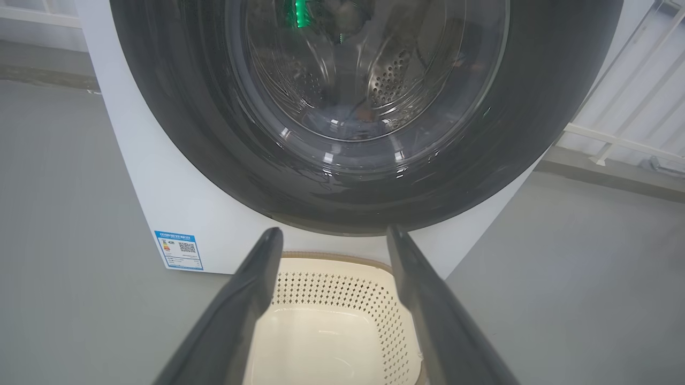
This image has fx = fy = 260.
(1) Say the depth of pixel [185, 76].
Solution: 0.258 m
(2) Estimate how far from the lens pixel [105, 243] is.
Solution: 0.527 m
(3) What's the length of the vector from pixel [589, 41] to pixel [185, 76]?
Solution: 0.395 m
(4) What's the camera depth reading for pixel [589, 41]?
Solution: 0.237 m
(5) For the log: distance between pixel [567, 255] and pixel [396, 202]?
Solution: 0.789 m
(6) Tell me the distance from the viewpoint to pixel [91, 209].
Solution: 0.579 m
